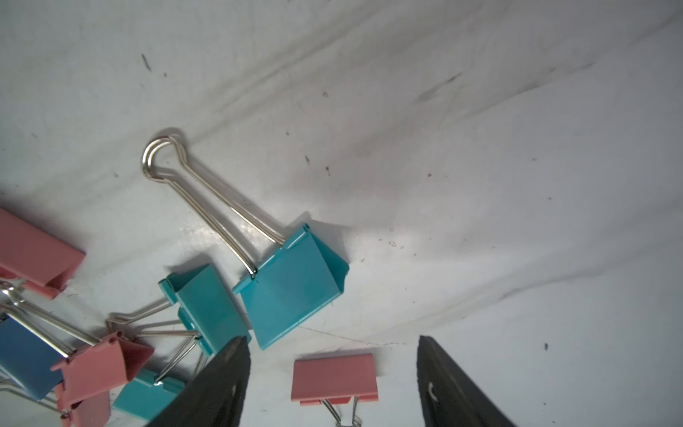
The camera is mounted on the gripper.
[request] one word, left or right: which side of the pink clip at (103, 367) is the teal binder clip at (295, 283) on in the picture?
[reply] Right.
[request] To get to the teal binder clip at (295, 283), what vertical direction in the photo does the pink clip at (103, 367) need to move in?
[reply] Up.
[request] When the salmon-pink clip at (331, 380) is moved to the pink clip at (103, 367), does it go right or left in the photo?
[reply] Left.
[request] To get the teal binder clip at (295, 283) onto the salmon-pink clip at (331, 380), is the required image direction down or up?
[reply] Down.
